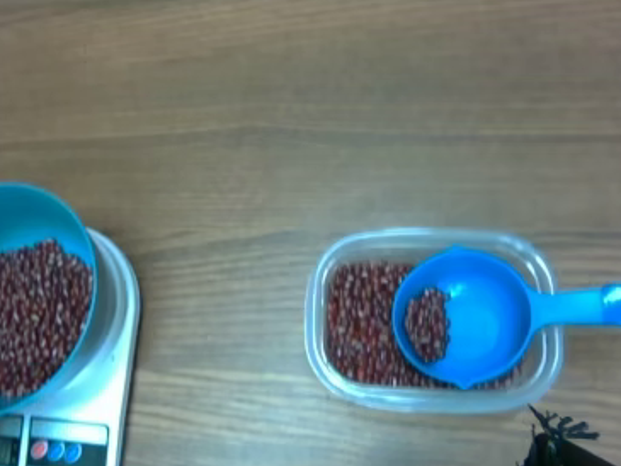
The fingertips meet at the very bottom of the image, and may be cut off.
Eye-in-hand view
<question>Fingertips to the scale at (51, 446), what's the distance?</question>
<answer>15.2 in.</answer>
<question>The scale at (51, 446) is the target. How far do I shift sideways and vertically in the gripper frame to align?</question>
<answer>Left by 6.4 in, down by 9.5 in.</answer>
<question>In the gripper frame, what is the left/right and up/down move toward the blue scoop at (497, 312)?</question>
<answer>Right by 6.4 in, down by 4.7 in.</answer>
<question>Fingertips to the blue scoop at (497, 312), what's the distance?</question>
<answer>12.8 in.</answer>
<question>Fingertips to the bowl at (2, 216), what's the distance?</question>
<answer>15.7 in.</answer>
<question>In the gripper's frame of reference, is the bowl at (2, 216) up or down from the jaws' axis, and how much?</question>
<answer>Down by 3.1 in.</answer>
